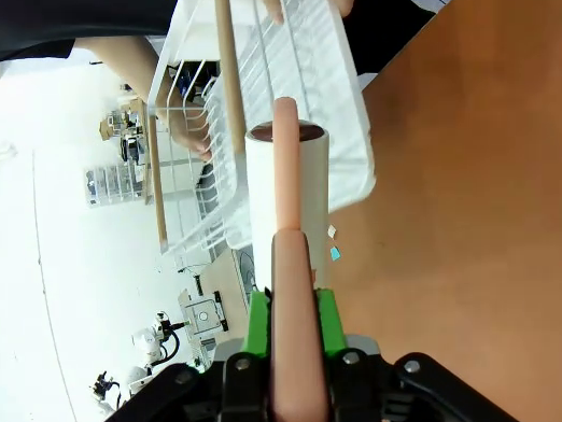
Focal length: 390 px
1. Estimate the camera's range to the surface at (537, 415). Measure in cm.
32.8 cm.
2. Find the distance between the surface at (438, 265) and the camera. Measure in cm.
46.8 cm.
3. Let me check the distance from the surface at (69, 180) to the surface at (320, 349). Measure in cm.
604.2 cm.
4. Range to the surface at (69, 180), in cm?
523.5 cm.
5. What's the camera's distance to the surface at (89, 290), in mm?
5084 mm.
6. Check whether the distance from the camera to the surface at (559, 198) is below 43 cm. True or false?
True.
